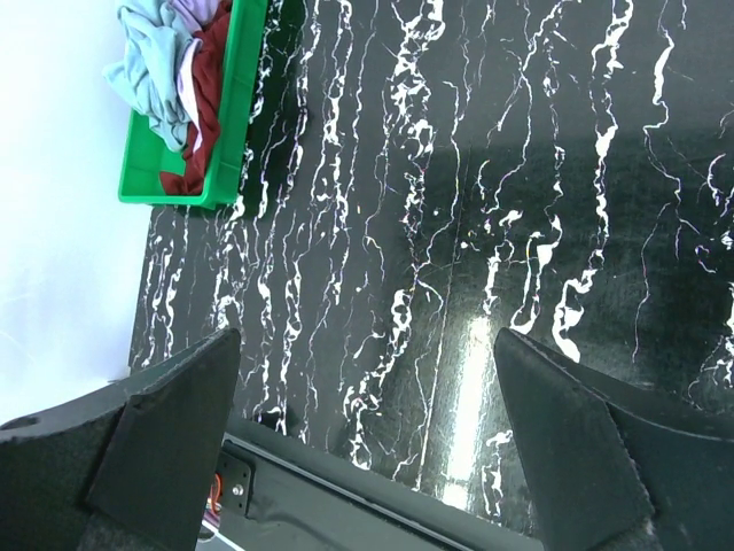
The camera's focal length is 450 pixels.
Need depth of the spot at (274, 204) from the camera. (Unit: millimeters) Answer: Roughly 619 mm.
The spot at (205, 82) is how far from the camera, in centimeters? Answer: The depth is 58.3 cm.
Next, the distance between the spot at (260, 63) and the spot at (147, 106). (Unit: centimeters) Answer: My estimate is 18.8 cm.
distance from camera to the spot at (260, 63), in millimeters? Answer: The depth is 667 mm.
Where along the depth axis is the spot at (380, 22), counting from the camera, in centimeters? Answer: That's 54.7 cm.
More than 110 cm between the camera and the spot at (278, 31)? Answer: No
